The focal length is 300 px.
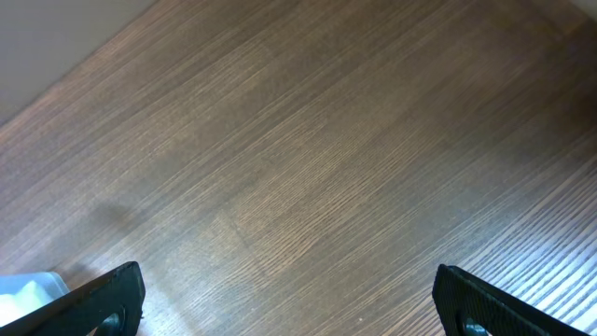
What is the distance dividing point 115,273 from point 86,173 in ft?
1.240

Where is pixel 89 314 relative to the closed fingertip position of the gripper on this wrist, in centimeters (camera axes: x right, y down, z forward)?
(-4.8, -0.1, -2.6)

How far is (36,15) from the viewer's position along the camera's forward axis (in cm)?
33.3

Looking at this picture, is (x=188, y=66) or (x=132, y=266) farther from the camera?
(x=188, y=66)

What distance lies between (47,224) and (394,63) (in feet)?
1.578

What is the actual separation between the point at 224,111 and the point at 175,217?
0.469ft

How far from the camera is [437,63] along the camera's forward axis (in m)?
0.369

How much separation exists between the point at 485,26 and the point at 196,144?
1.275ft

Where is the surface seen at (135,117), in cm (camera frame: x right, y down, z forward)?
(-20.9, -6.5, 39.3)

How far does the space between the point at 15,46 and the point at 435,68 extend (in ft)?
1.616

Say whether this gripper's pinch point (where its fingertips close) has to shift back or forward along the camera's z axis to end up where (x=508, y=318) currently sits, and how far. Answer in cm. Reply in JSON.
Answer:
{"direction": "back", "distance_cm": 3.0}

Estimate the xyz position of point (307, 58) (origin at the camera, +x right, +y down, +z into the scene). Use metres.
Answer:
(0.015, -0.138, 0.385)

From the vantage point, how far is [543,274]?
12.65 inches

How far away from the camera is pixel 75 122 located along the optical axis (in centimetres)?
39.9

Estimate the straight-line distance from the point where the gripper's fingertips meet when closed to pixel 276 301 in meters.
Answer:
0.273

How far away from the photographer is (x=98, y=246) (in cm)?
36.9

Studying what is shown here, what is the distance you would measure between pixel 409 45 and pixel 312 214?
0.242 meters

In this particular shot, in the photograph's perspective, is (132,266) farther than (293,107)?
No

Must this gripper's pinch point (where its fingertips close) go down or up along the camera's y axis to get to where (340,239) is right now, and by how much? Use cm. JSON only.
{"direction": "down", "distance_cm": 4.8}

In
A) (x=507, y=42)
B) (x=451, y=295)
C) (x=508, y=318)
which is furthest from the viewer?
(x=507, y=42)

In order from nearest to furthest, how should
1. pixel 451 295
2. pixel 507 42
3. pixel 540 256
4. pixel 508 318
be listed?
pixel 508 318, pixel 451 295, pixel 540 256, pixel 507 42

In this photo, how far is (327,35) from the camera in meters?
0.388

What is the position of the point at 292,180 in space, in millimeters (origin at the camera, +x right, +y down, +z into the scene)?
(-4, 16, 361)

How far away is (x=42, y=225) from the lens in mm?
380

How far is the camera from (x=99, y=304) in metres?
0.072

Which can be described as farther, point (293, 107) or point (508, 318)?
point (293, 107)

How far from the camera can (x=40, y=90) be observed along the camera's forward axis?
407mm
